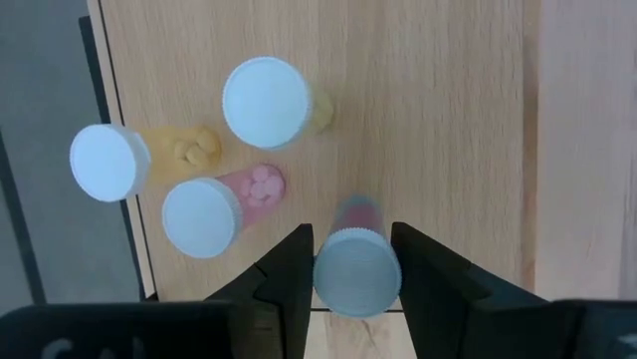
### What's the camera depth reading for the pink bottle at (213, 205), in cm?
10.2

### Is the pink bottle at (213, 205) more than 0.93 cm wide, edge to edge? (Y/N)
Y.

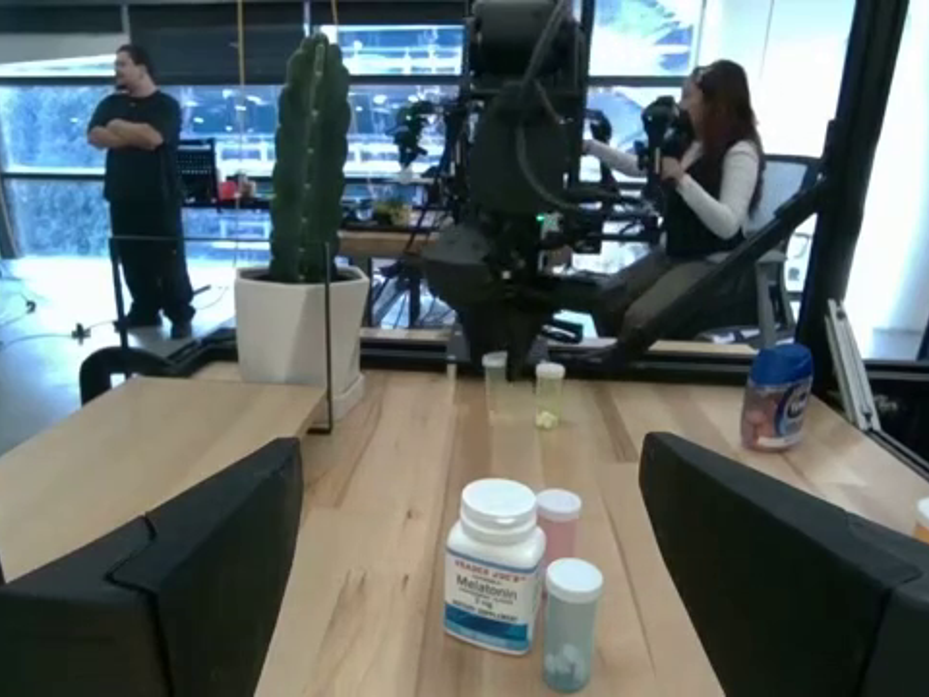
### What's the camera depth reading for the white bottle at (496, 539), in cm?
31.3

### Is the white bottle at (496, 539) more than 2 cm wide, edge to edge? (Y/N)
Y.

